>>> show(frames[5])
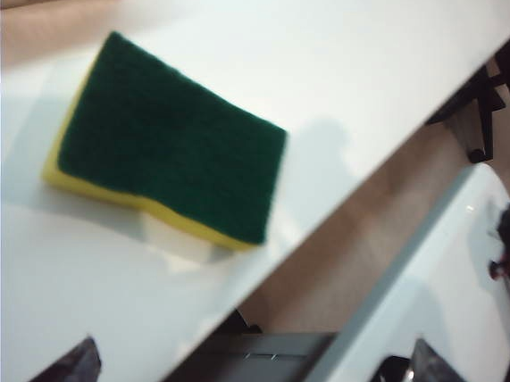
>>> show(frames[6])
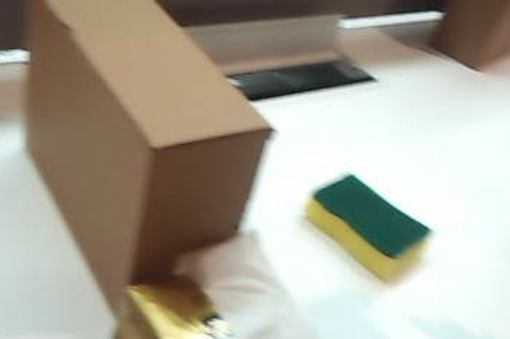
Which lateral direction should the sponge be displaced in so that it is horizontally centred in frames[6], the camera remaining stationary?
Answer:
left
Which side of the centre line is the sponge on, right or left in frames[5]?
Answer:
left
